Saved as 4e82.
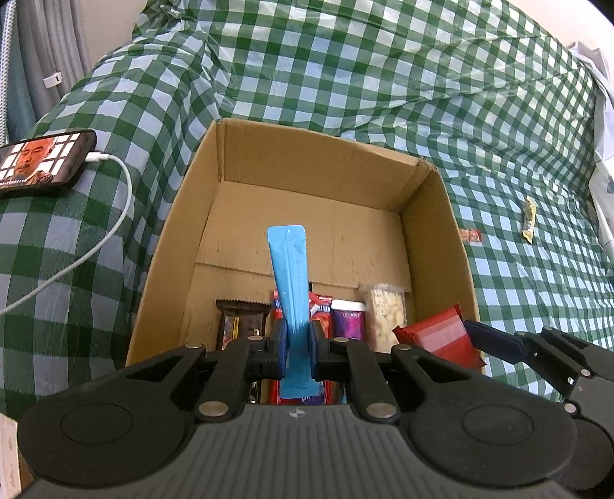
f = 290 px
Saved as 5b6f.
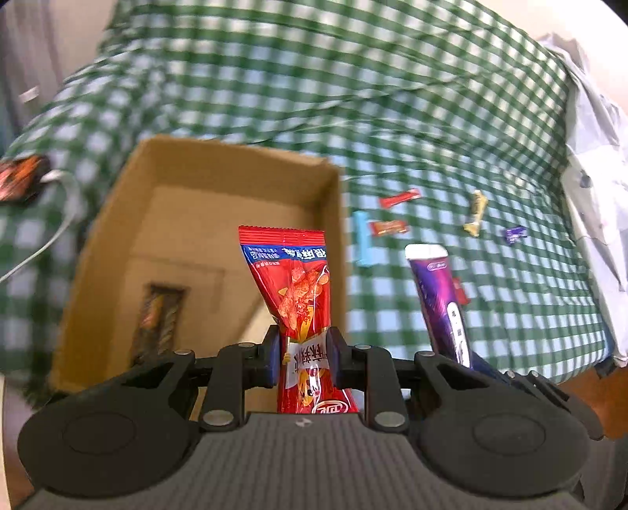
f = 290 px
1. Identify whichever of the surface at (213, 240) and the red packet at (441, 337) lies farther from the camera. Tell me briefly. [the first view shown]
The surface at (213, 240).
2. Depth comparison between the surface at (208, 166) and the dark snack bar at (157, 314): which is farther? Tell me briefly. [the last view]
The surface at (208, 166), it's more distant.
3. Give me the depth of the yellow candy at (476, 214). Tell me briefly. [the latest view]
I'd say 22.1 inches.
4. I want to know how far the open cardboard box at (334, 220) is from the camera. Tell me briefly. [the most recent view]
The camera is 14.7 inches from the open cardboard box at (334, 220).
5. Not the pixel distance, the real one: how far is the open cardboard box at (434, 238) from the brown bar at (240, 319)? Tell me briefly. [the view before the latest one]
The distance is about 9.4 inches.
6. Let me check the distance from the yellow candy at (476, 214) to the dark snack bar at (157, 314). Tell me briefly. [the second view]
Estimated: 24.8 inches.
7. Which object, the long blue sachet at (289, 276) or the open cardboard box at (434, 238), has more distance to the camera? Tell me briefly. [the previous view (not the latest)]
My answer is the open cardboard box.
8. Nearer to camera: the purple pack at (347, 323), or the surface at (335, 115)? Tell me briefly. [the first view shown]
The purple pack at (347, 323) is closer.
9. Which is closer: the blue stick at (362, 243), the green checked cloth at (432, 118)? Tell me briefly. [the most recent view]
It's the blue stick.
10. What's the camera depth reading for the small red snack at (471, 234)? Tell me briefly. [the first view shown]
Estimated at 17.3 inches.
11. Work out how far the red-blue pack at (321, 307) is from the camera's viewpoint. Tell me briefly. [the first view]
It's roughly 11.9 inches from the lens.
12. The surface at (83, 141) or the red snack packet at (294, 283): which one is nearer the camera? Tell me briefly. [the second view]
The red snack packet at (294, 283) is closest.
